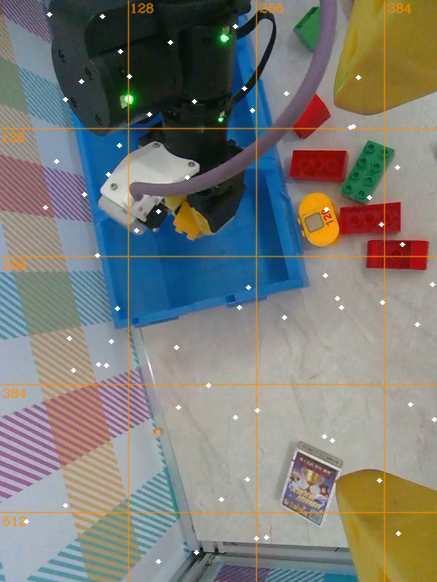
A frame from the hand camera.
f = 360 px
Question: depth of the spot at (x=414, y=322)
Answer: 40.5 cm.

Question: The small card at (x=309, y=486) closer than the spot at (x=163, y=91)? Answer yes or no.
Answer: No.

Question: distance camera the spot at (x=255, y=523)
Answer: 51.5 cm.

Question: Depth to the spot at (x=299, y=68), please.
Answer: 44.5 cm.

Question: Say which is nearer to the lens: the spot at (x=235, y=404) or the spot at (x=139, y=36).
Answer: The spot at (x=139, y=36).

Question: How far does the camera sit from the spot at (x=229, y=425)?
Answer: 52.4 cm.

